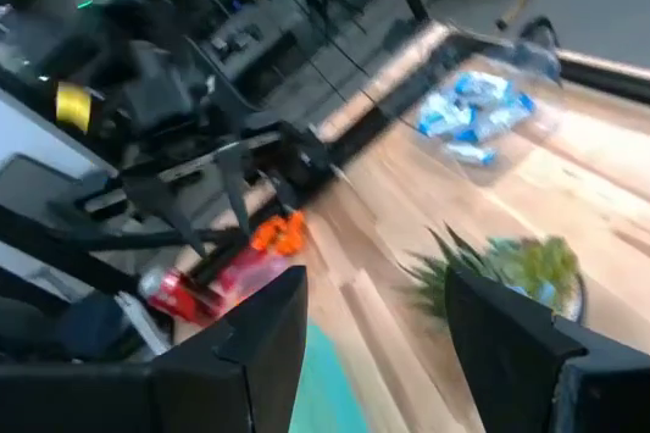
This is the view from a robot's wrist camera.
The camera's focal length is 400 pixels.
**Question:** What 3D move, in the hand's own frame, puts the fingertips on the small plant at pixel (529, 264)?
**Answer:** right by 13.8 cm; down by 9.4 cm; forward by 18.7 cm

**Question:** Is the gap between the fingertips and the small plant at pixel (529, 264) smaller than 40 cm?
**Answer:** yes

